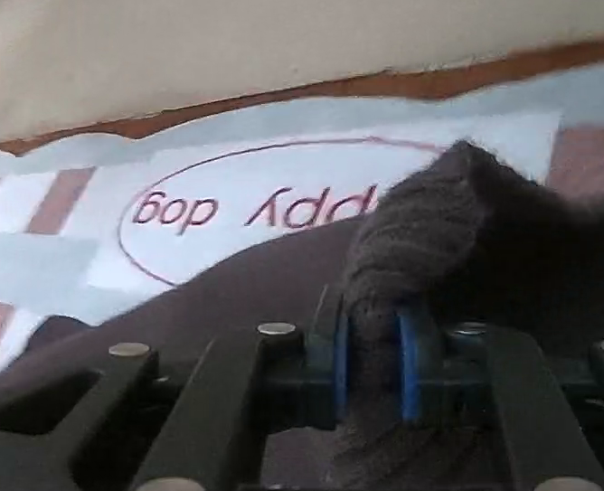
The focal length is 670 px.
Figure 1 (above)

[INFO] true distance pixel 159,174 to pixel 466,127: 210 mm
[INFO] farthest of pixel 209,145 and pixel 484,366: pixel 209,145
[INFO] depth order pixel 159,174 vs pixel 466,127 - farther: pixel 159,174
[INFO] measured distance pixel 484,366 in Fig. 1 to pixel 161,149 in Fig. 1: 377 mm
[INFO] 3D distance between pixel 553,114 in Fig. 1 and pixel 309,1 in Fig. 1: 146 mm
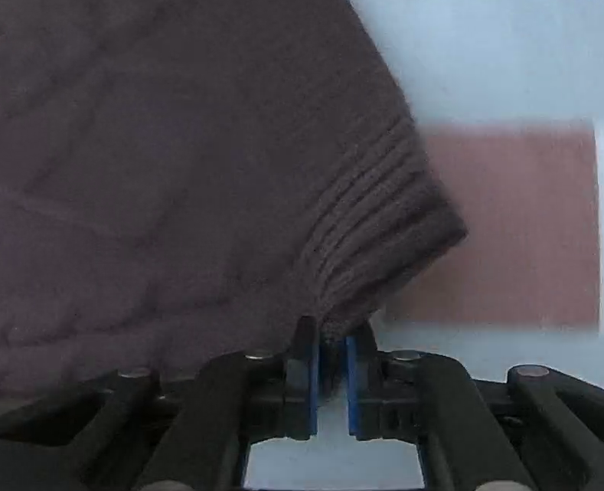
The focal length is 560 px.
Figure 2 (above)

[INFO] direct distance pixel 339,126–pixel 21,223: 132 mm
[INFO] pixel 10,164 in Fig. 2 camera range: 223 mm
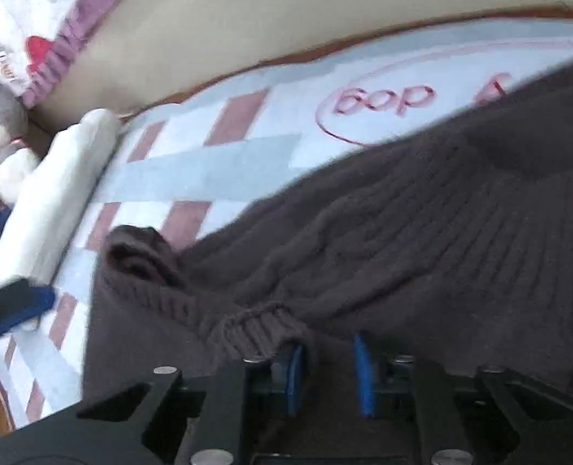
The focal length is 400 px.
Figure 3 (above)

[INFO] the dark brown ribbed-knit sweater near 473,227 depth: 150 mm
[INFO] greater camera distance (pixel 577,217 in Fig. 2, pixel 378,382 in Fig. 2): pixel 577,217 in Fig. 2
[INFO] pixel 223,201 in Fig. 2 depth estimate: 189 mm
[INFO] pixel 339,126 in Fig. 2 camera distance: 186 mm
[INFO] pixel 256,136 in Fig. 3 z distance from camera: 331 mm
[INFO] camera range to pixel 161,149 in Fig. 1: 440 mm
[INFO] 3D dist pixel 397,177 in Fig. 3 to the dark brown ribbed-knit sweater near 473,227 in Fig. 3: 44 mm
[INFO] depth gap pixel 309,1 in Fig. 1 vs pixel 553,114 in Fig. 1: 74 mm
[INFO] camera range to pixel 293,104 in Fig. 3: 322 mm
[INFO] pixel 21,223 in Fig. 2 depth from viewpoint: 213 mm
